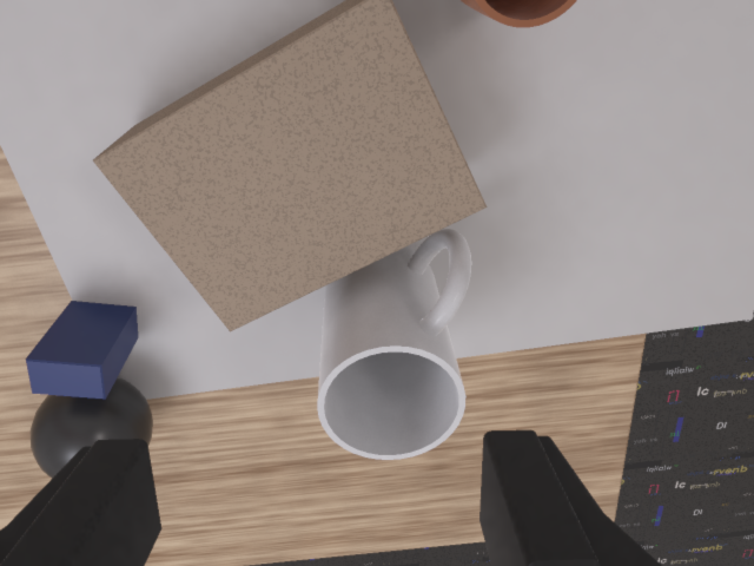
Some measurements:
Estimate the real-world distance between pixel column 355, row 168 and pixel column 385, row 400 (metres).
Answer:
around 0.13 m
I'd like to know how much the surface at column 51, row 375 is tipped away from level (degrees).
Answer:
around 0 degrees
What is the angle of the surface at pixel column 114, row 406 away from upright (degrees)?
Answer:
around 13 degrees
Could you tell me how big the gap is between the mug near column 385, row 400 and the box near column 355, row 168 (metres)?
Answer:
around 0.01 m
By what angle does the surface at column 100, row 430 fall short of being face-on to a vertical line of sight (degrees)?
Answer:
around 50 degrees
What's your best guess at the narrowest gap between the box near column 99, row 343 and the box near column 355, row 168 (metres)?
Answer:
around 0.07 m
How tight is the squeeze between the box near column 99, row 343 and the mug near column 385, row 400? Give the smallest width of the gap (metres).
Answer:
around 0.11 m
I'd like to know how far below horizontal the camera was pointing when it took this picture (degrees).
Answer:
around 60 degrees
